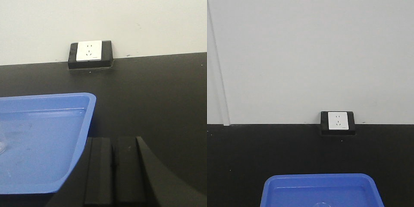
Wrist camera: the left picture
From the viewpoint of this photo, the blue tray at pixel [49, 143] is 15 in away.
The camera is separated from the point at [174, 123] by 16 in.
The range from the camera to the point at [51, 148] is 15 in.
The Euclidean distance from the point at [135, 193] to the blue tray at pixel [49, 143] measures 13 in.
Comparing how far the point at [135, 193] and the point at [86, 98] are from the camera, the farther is the point at [86, 98].
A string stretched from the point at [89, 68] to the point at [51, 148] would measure 16 in.
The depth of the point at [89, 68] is 28 in.
